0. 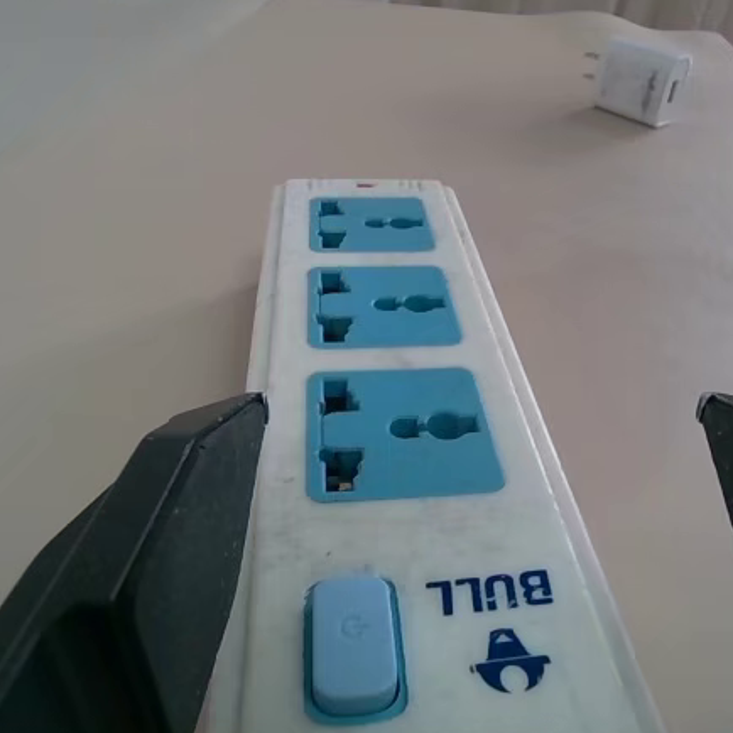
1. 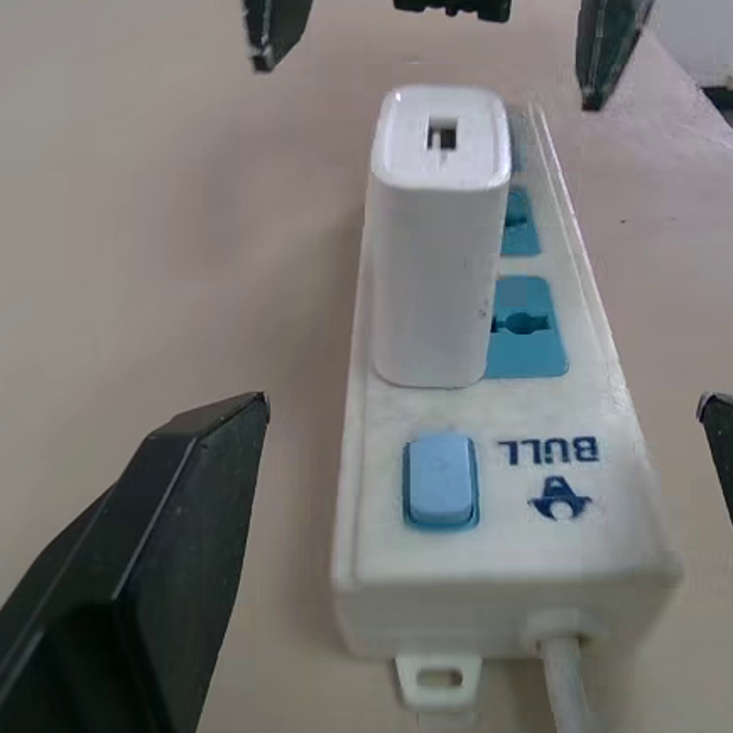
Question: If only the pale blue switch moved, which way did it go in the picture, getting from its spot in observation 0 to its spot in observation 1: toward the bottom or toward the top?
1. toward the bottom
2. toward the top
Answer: 2.

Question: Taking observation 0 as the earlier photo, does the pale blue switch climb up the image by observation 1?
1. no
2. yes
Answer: 2.

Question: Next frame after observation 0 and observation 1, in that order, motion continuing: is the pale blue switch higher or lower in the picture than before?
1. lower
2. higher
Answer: 2.

